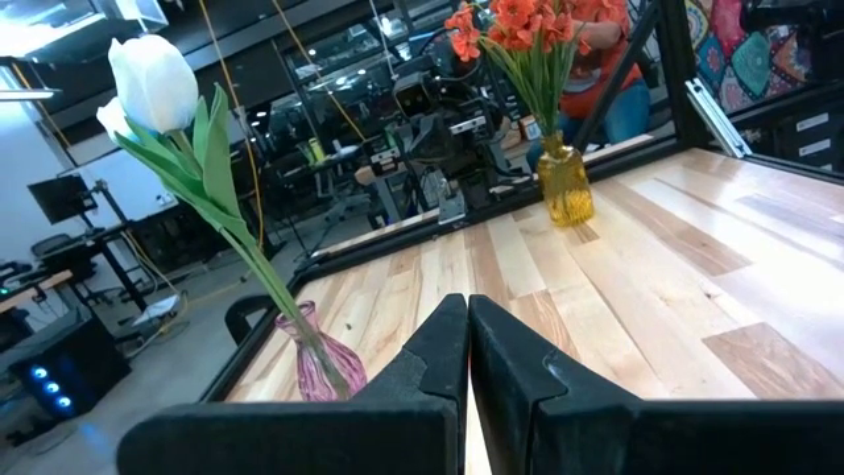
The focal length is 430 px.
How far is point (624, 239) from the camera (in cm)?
50.8
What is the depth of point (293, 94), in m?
4.722
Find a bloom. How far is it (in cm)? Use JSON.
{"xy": [153, 73], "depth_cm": 20.7}
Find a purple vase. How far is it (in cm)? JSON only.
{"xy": [314, 387], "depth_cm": 37.7}
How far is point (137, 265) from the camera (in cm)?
479.4
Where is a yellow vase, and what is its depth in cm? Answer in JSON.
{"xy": [563, 184], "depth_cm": 58.4}
